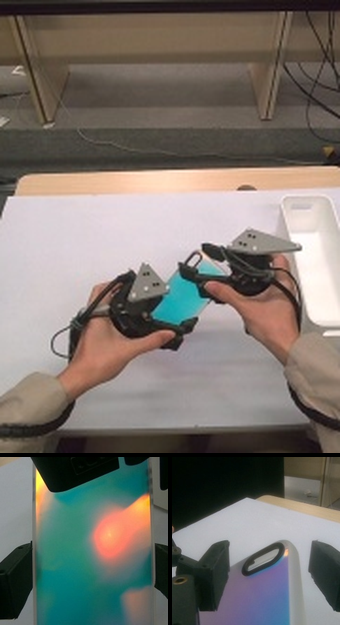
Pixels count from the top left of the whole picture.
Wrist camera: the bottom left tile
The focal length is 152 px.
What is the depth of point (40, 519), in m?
0.079
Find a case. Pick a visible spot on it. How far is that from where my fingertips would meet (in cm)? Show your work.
Where the fingertips would meet: at (93, 551), depth ≈ 11.4 cm
Case: at (90, 562), depth ≈ 7.8 cm
Forward = object depth − fingertip depth = 7.8 − 11.4 = -3.6 cm
Right of the fingertips ≈ -0.5 cm
Down from the fingertips ≈ 0.4 cm
Total distance = √(forward² + right² + down²) = √((-3.6)² + (-0.5)² + 0.4²) = 3.7 cm
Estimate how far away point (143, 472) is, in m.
0.081
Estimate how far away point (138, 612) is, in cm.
8.1
